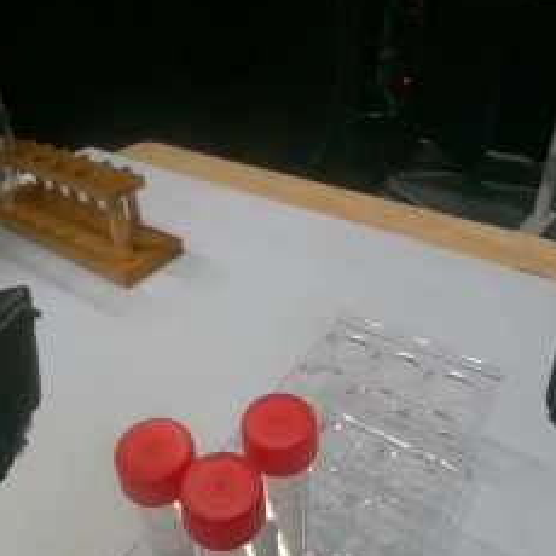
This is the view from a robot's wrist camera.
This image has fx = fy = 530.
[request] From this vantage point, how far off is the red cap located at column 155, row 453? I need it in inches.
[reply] roughly 5.3 in
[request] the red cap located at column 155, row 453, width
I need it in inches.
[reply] roughly 0.7 in
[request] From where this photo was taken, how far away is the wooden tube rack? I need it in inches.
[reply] roughly 20.3 in
